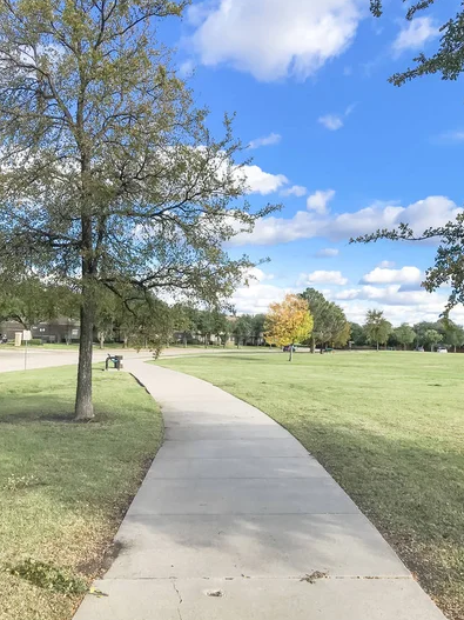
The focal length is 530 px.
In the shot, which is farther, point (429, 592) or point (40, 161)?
point (40, 161)

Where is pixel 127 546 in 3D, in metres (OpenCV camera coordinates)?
(-0.82, 1.86, 4.26)

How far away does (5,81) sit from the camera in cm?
944

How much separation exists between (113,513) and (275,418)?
6.44 metres

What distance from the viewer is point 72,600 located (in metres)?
3.36

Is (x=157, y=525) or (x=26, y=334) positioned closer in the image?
(x=157, y=525)

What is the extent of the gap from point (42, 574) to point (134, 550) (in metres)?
0.75

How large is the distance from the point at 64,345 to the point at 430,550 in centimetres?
7580

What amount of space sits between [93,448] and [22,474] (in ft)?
5.25

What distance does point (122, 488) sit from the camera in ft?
19.5

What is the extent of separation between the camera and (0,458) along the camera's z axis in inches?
278

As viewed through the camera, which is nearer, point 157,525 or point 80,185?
point 157,525

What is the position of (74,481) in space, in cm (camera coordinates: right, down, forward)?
(-177, 193, 607)

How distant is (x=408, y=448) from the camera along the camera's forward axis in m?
8.39

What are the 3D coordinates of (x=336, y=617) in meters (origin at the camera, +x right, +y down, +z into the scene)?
(0.62, 1.81, 3.18)

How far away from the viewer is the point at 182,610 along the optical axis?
10.7 feet

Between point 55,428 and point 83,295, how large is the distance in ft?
7.86

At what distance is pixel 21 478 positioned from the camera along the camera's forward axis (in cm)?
613

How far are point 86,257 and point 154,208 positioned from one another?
57.8 inches

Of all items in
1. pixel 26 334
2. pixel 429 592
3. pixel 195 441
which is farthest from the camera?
pixel 26 334

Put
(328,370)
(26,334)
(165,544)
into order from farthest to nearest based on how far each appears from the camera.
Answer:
(328,370), (26,334), (165,544)

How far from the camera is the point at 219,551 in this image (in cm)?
419

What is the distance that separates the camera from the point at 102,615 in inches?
125
